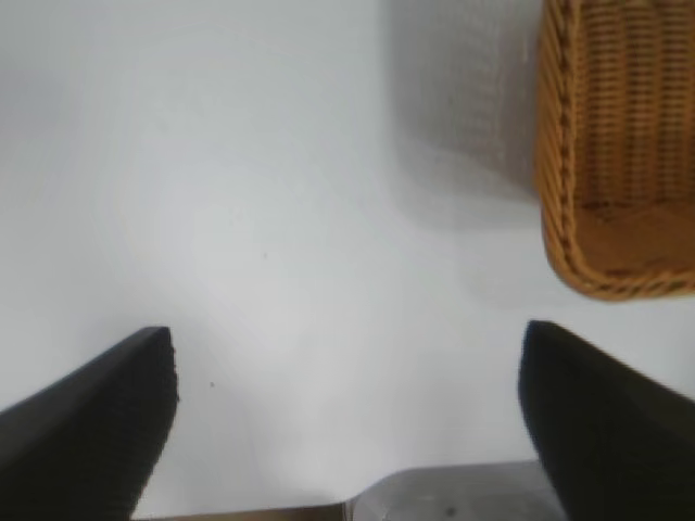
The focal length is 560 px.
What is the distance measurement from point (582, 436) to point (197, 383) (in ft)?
1.006

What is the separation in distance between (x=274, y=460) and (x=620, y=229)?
26.9cm

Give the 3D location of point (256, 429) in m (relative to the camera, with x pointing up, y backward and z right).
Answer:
(-0.122, -0.374, -0.065)

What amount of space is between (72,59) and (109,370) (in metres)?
0.281

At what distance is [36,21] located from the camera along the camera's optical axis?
31.3 cm

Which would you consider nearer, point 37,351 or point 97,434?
point 97,434

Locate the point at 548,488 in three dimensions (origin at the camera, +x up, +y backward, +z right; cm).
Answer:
(-17.4, -40.4, 13.9)

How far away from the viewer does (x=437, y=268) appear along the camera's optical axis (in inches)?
14.31

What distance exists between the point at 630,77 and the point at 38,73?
338 millimetres

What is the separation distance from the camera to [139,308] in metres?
0.351

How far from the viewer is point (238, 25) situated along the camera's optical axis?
322 millimetres

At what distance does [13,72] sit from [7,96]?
14mm

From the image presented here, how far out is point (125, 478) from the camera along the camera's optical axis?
10.0 cm

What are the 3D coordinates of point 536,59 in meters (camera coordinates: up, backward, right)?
(0.113, -0.342, 0.111)

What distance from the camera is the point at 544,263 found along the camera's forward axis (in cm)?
36.9

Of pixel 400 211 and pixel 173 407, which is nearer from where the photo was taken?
pixel 173 407

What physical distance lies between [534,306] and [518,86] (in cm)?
14.3

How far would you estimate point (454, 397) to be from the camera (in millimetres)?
383

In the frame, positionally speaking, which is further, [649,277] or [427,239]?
[427,239]

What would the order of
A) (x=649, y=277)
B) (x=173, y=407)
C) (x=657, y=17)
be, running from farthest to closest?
(x=657, y=17), (x=649, y=277), (x=173, y=407)

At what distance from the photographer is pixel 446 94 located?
0.341m

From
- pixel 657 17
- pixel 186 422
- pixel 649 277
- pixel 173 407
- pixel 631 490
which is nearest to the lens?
pixel 631 490

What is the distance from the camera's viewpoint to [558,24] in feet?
0.831
